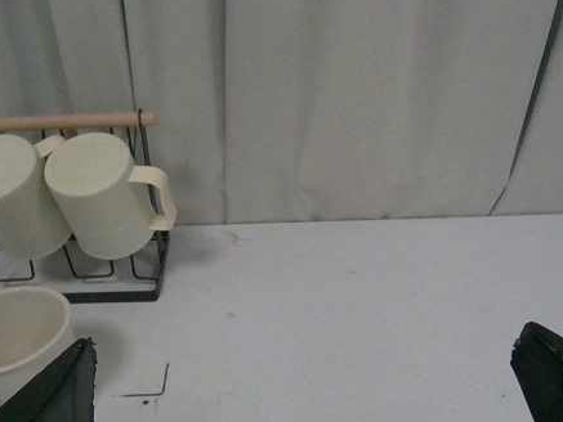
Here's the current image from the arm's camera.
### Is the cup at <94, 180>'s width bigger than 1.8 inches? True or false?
true

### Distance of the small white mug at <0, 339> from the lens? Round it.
16 inches

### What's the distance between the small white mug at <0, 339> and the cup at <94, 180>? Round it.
6 inches

